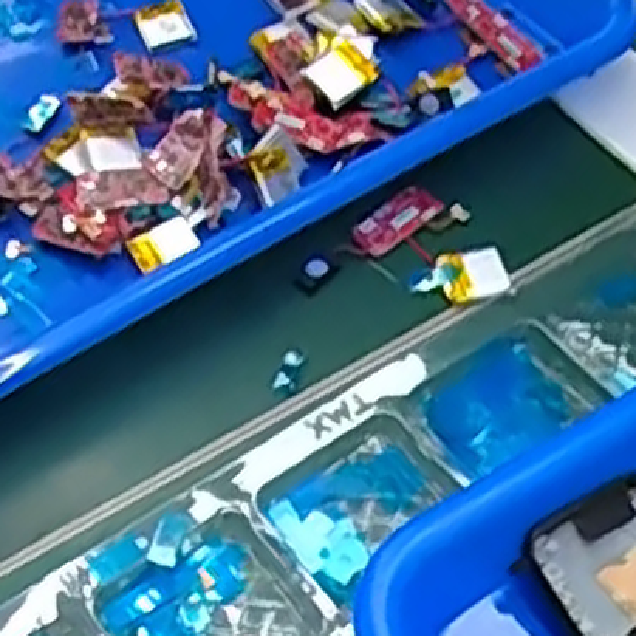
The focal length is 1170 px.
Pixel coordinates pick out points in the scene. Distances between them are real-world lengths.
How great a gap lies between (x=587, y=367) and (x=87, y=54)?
0.684ft

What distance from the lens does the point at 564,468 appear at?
0.30m

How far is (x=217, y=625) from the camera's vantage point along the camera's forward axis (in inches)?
12.07

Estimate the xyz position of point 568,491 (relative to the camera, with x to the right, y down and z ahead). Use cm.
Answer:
(6.2, 4.3, 29.7)

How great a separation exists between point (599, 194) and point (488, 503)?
0.15 metres

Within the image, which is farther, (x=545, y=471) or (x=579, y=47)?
(x=579, y=47)

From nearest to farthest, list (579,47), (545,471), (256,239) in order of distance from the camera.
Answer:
(545,471) → (256,239) → (579,47)

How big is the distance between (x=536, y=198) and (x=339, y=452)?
0.12 meters

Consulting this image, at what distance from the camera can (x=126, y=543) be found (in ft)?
1.01

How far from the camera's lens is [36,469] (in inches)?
13.87

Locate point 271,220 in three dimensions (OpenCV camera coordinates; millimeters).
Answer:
(-14, -29, 353)

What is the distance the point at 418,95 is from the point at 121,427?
150 millimetres

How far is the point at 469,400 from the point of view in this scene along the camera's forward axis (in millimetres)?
355

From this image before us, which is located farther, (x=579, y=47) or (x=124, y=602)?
(x=579, y=47)

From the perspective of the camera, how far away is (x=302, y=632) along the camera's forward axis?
0.31 metres

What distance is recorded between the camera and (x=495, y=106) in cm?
38.7

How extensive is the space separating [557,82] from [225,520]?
0.19 m

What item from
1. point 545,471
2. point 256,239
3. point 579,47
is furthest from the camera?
point 579,47

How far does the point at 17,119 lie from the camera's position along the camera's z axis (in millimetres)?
426

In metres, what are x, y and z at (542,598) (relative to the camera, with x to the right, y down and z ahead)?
(0.055, 0.069, 0.292)

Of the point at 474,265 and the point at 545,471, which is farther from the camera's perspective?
the point at 474,265

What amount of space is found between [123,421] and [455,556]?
12.5 cm

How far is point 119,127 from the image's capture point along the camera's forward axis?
39.0 cm
